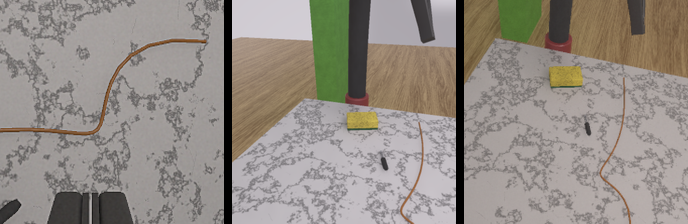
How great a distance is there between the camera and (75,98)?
421 millimetres

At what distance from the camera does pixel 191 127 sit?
48.5 centimetres

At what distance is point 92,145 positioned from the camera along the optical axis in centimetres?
42.6

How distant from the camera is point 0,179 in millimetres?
380

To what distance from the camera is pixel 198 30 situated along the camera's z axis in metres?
0.500

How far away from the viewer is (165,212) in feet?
1.512

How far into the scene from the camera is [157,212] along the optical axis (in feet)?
1.498

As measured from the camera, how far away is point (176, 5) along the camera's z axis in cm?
48.7

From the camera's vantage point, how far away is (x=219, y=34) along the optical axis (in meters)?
0.514
